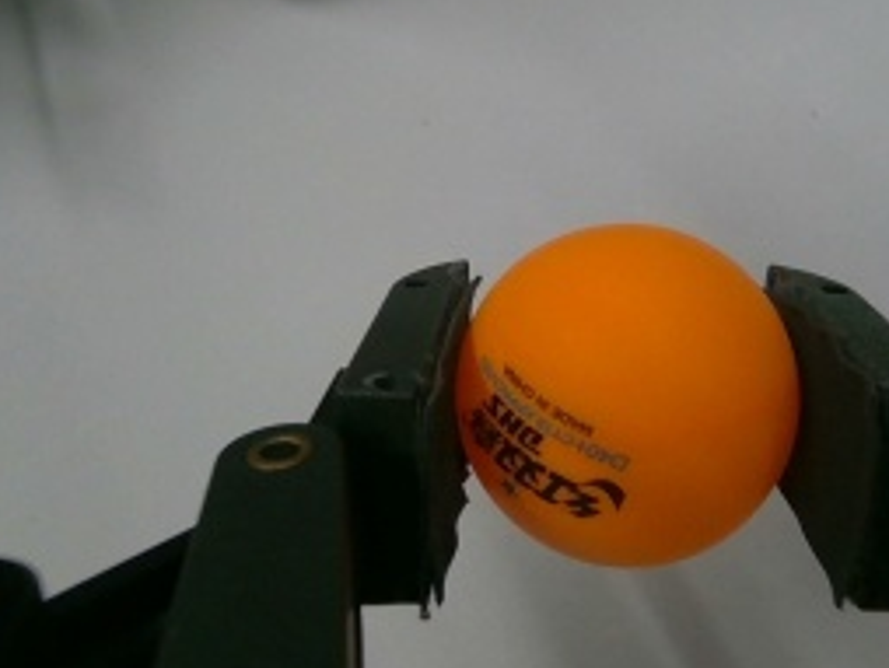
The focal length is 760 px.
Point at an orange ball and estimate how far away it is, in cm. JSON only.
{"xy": [628, 382], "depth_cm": 7.6}
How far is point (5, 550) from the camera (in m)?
0.16
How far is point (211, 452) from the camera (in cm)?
16.8
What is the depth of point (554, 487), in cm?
7.7
